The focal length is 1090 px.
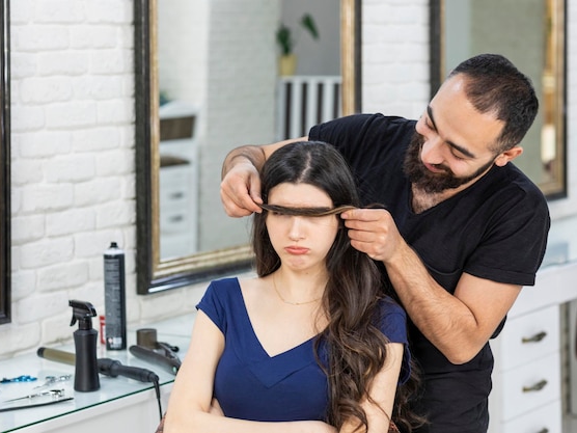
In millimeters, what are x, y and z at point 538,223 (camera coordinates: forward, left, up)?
(2344, -533, -16)

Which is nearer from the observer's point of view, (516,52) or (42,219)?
(42,219)

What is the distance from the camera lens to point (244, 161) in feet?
8.10

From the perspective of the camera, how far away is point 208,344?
2.21 m

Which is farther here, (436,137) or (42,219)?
(42,219)

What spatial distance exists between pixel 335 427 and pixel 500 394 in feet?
5.43

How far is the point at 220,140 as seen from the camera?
337cm

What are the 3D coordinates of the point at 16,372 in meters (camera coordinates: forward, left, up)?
(2.76, 0.69, -0.39)

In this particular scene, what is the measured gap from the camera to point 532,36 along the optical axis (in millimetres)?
4781

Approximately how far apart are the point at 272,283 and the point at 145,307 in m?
1.04

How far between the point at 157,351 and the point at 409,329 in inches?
28.8

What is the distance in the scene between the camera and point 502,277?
230 centimetres

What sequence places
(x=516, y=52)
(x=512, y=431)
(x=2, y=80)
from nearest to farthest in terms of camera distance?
1. (x=2, y=80)
2. (x=512, y=431)
3. (x=516, y=52)

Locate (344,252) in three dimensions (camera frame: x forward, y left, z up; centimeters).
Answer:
(227, -12, -8)

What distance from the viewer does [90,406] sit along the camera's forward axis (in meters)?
2.46

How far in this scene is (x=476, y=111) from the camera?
2237mm

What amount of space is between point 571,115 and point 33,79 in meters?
2.96

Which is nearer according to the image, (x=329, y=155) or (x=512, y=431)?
(x=329, y=155)

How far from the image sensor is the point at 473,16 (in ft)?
14.6

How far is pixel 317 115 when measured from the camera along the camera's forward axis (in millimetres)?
3745

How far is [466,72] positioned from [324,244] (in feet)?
1.54

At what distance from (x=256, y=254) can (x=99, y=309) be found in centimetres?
93

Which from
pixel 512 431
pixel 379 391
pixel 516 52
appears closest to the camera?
pixel 379 391
